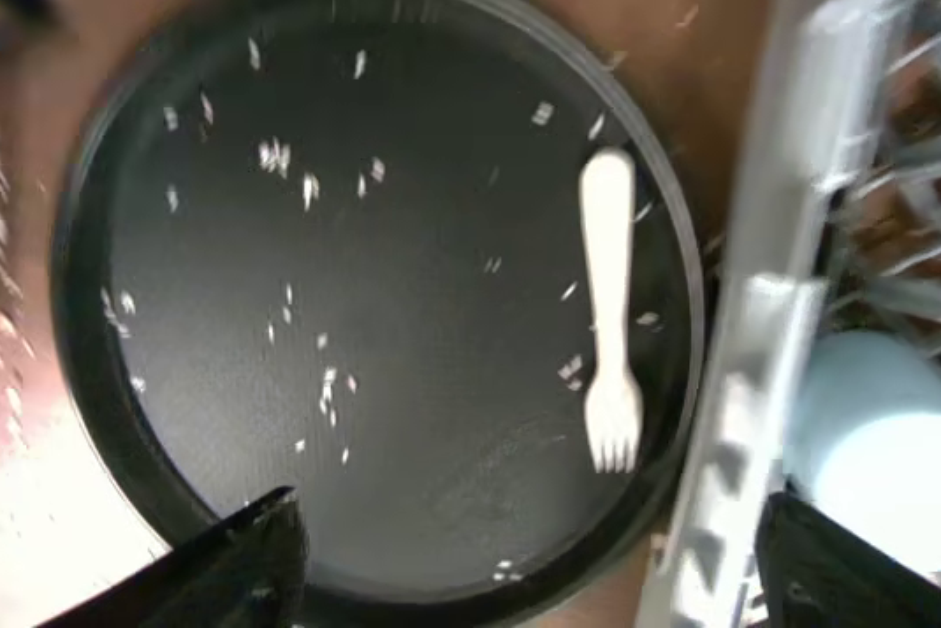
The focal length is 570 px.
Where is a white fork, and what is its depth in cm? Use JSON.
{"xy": [612, 401], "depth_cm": 28.9}
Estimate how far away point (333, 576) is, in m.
0.338
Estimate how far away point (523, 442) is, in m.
0.307
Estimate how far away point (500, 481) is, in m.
0.312
